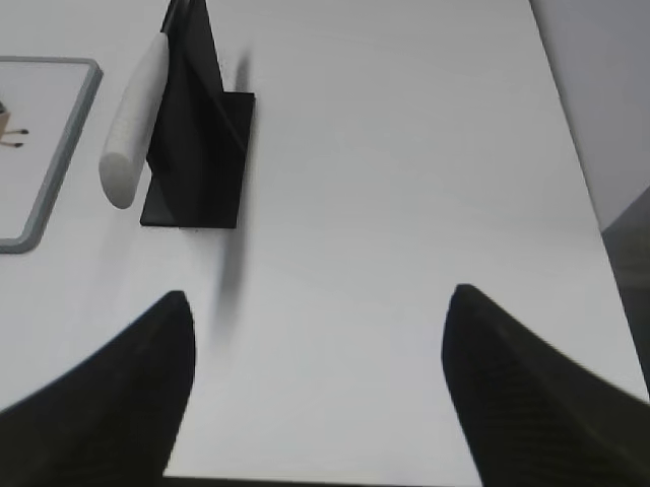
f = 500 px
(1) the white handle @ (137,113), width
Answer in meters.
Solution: about 0.023 meters
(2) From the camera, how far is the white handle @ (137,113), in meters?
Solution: about 0.293 meters
